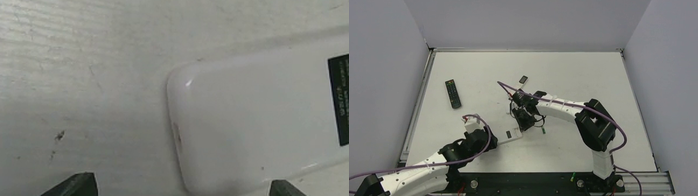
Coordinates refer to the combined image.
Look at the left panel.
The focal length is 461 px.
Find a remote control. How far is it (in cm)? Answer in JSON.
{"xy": [292, 116], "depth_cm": 18.0}
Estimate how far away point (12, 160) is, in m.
0.159
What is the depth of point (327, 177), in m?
0.212
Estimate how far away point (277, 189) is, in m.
0.140
